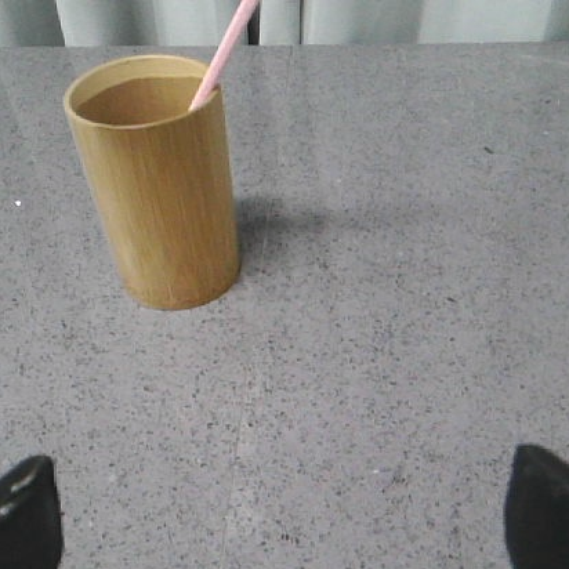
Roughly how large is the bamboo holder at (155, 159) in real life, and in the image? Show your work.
Actual size ≈ 14.8 cm
Edges: (128, 57), (207, 301)
Apparent size = √((207 - 128)² + (301 - 57)²) = 256 px
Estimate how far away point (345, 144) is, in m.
0.556
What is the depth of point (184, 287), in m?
0.413
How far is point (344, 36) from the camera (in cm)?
68.8
